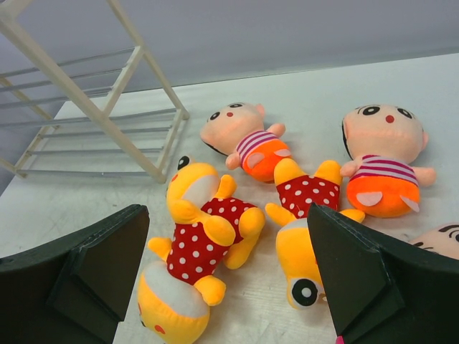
Operator: Scanning this image left to right, as in English, would you reach the toy before or after the centre?
Robot: after
Operator: Suppose the toy gets bumped rightward in the photo. Does that move it toward the centre?
Robot: no
